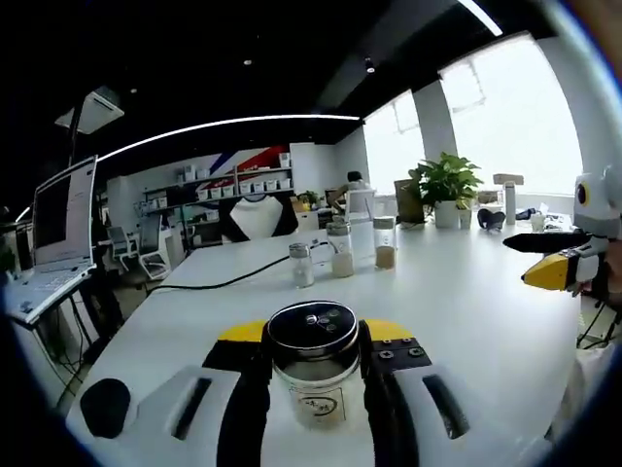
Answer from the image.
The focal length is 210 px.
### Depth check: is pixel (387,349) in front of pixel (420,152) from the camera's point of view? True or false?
True

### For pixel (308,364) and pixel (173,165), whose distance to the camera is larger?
In this photo, of pixel (308,364) and pixel (173,165), the more distant one is pixel (173,165).

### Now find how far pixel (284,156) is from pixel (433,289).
Between pixel (433,289) and pixel (284,156), the distance is 16.7 feet.

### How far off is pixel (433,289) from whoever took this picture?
The camera sees pixel (433,289) at a depth of 1.1 feet.

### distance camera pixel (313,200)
Along the camera's viewing axis, pixel (313,200) is 10.9 feet out.

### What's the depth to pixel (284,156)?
The photo places pixel (284,156) at a depth of 16.0 feet.

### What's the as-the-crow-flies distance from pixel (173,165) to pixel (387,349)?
The distance from pixel (173,165) to pixel (387,349) is 19.2 feet.

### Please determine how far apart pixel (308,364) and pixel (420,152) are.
The straight-line distance between pixel (308,364) and pixel (420,152) is 11.1 feet.

